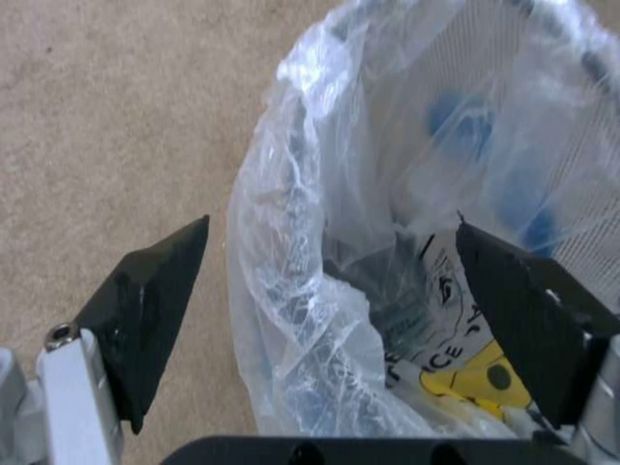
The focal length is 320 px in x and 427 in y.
Q1. Estimate the true distance between pixel [157, 218] and pixel [222, 66]. I need it in cm. Return JSON.
A1. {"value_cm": 19.5}

Q2. What's the distance to pixel [138, 96] from the camera position (cm)? Return JSON.
A2. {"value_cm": 44.1}

Q3. Please tell me the depth of pixel [232, 25] as seen from the camera. I need it in cm. Return JSON.
A3. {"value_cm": 47.9}

Q4. Is pixel [38, 341] located more distant from the camera compared to pixel [121, 128]? Return JSON.
A4. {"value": false}

Q5. Give the depth of pixel [157, 218] relative to the camera. I need it in cm. Return JSON.
A5. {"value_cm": 41.1}

Q6. how far apart pixel [38, 341] and pixel [121, 128]
I need it in cm. Return JSON.
A6. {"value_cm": 22.0}

Q7. how far away is pixel [232, 25] from pixel [138, 96]
I need it in cm. Return JSON.
A7. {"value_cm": 16.0}

Q8. Pixel [222, 66] is how far from the camera (cm)? Return JSON.
A8. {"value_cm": 46.7}

